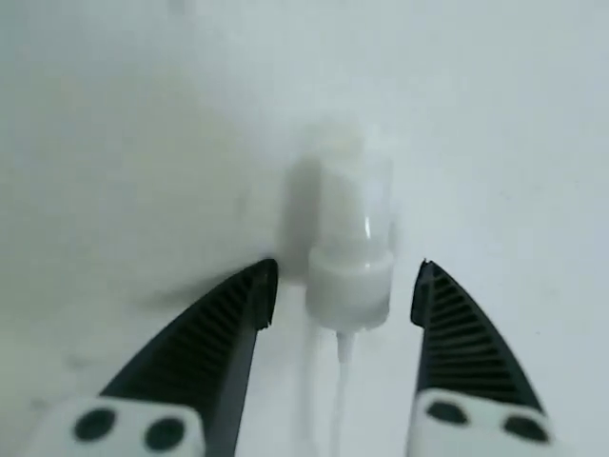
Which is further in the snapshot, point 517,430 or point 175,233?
point 175,233

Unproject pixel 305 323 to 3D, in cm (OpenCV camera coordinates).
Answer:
(-0.2, 3.2, 14.7)

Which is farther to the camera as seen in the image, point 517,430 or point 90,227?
point 90,227

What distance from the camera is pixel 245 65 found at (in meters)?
0.106

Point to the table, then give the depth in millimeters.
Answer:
(115, 114), 102 millimeters

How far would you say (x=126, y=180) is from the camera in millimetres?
109

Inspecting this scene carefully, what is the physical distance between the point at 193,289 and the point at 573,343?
184 millimetres

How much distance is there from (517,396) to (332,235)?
0.203 ft

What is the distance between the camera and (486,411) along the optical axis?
0.256ft

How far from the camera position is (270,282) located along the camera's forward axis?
0.415 feet

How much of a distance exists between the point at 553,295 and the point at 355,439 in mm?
105

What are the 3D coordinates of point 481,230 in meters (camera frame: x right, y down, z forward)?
(0.061, 0.001, 0.156)

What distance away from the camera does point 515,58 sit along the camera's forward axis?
135 mm

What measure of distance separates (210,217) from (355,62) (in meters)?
0.058

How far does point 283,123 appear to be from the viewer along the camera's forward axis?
4.54 inches

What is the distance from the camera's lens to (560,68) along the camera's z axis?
143 mm

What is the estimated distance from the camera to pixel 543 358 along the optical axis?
0.204 meters
